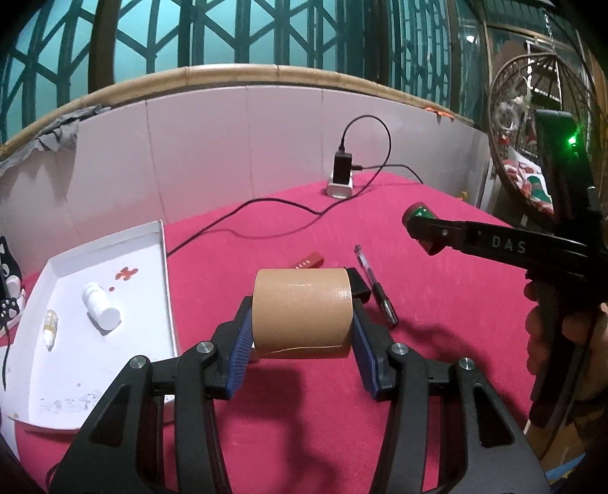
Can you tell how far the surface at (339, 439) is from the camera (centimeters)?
13.3

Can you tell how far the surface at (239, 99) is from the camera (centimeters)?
38.2

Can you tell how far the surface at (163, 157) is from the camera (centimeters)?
34.9

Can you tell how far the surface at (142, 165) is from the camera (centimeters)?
33.2

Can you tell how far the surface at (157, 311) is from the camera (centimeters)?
22.5

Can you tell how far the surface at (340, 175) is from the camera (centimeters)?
48.8

